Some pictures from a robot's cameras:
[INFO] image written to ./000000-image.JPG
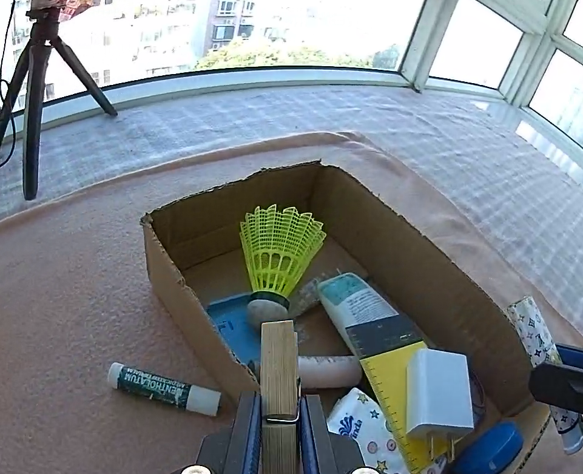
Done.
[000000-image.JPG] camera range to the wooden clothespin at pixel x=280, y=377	115 millimetres
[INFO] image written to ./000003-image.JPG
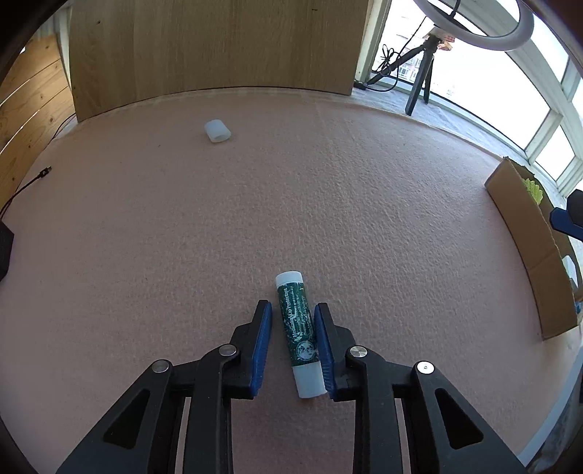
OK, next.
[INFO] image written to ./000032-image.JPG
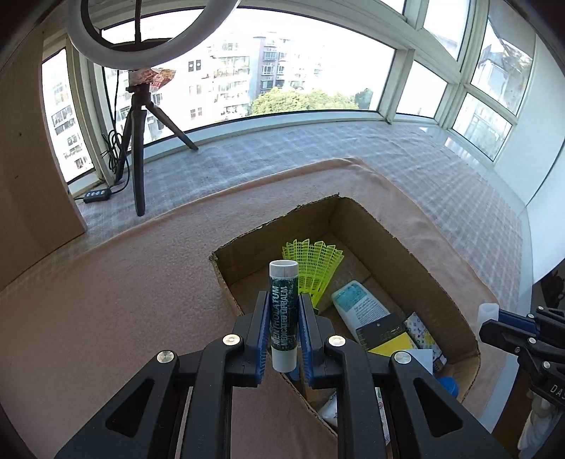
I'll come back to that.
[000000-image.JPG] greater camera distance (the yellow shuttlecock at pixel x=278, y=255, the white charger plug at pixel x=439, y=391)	the yellow shuttlecock
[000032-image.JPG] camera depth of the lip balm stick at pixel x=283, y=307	109 millimetres
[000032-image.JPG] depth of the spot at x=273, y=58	376 millimetres
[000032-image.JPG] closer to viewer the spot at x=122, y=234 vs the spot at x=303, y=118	the spot at x=122, y=234
